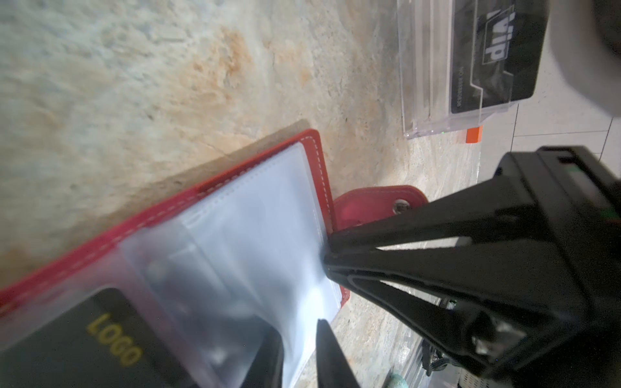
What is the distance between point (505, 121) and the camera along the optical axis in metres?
0.493

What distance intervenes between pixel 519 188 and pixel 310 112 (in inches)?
3.45

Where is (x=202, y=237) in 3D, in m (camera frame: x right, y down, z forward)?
(-0.031, 0.009, 0.068)

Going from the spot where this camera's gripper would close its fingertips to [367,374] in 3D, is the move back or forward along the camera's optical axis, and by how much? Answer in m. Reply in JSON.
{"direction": "forward", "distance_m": 0.097}

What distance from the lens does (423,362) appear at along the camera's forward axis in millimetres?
326

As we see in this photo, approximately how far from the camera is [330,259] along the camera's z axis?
11.1cm

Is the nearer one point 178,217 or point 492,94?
point 178,217

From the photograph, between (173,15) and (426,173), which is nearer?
(173,15)

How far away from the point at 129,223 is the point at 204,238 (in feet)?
0.064

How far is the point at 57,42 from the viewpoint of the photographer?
0.150ft

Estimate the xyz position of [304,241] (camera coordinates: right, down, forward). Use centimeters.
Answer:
(0.2, 1.6, 10.3)

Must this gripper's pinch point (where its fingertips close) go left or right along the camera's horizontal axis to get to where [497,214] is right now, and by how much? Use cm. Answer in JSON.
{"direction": "right", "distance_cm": 7.6}

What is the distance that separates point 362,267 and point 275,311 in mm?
42

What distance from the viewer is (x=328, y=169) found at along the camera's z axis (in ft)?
0.379

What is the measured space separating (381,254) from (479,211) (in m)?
0.040

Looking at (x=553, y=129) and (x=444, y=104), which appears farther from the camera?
(x=553, y=129)

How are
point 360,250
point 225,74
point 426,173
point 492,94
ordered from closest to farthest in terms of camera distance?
1. point 225,74
2. point 360,250
3. point 492,94
4. point 426,173

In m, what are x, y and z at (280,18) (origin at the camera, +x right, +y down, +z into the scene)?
(-0.008, -0.067, 0.083)

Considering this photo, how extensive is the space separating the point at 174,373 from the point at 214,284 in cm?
2.5

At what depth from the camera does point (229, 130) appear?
0.074 meters

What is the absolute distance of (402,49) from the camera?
0.156 meters

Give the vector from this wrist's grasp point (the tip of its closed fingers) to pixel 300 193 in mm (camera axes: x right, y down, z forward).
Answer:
(1, -55, 4)

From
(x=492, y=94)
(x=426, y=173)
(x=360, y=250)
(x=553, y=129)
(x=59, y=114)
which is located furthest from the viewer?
(x=553, y=129)

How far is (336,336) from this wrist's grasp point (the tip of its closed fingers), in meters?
0.065

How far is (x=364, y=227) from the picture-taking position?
0.107 metres

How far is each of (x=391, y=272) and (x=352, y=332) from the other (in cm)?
9.4

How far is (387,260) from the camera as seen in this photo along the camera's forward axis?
9.1 cm
